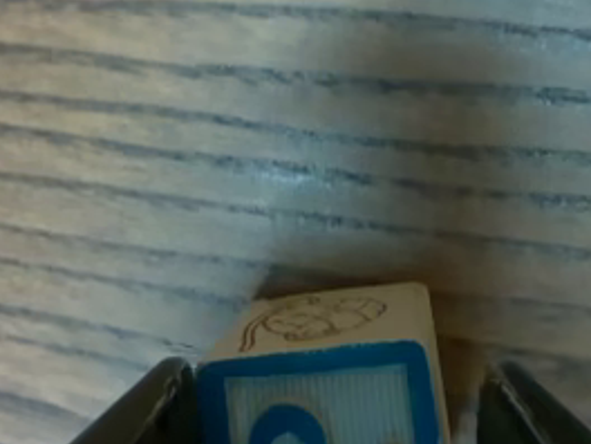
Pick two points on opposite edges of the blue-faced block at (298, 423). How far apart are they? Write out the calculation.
Actual size ≈ 2.8 cm
Opposite edges: (205, 432), (441, 410)
Apparent size = √((441 − 205)² + (432 − 410)²) = 237 px
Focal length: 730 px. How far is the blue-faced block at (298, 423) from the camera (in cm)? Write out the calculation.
Distance = focal length × actual size ÷ apparent size = 730 × 2.8 ÷ 237 = 8.6 cm
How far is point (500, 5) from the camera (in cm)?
11.3
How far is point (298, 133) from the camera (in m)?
0.12
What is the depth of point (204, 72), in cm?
11.9
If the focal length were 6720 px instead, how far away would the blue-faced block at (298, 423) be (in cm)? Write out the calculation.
Distance = focal length × actual size ÷ apparent size = 6720 × 2.8 ÷ 237 = 79.4 cm
